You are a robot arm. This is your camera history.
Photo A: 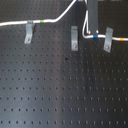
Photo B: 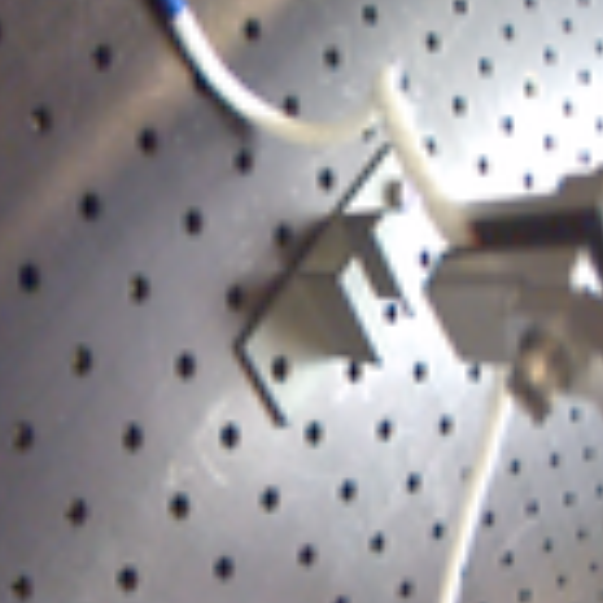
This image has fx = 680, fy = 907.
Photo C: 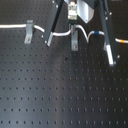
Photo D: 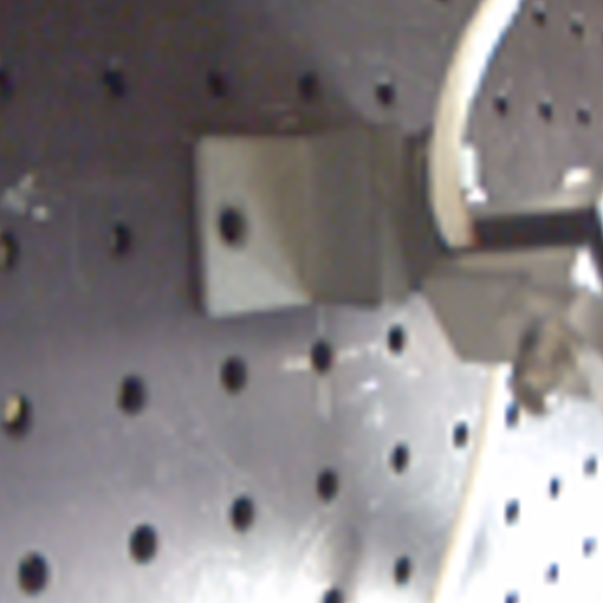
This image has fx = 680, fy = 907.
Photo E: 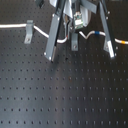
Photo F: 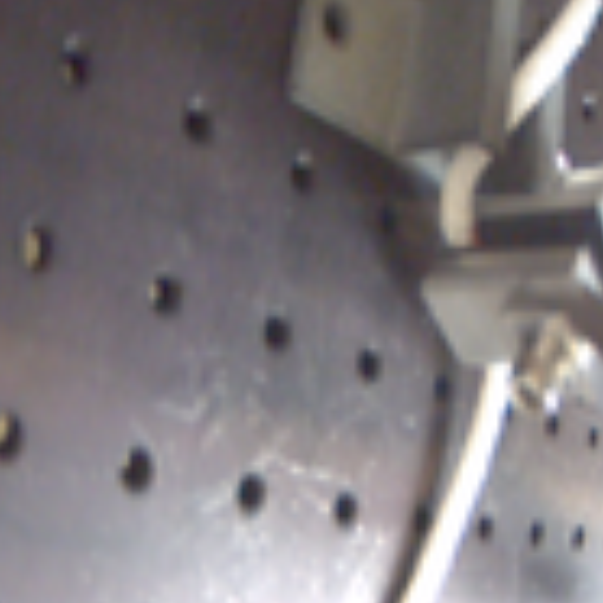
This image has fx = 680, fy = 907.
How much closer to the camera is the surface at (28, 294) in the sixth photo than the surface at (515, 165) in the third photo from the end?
98 mm
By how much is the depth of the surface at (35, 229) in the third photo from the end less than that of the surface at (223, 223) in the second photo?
94 mm
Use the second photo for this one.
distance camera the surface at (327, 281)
219 mm
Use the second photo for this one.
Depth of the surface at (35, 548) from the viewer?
184 mm
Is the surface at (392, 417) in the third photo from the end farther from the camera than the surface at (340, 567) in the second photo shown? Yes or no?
No
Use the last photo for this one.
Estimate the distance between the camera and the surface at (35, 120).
105 mm
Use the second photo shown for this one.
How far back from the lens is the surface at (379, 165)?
250 mm
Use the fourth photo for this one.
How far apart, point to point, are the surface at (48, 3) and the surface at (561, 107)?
169 mm
